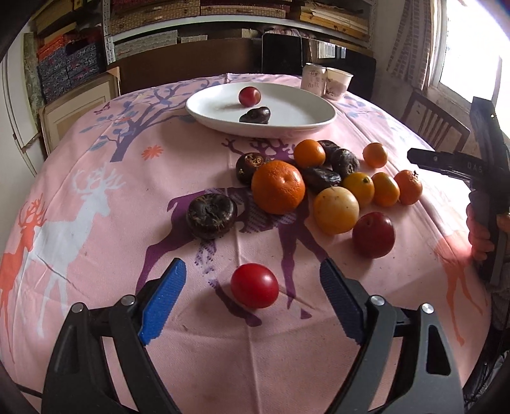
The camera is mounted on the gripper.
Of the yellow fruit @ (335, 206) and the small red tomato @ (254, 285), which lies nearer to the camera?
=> the small red tomato
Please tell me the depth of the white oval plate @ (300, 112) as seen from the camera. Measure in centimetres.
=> approx. 33.0 centimetres
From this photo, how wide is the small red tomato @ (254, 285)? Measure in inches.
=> approx. 1.2 inches
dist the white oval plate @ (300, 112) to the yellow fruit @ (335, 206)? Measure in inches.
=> approx. 10.1 inches
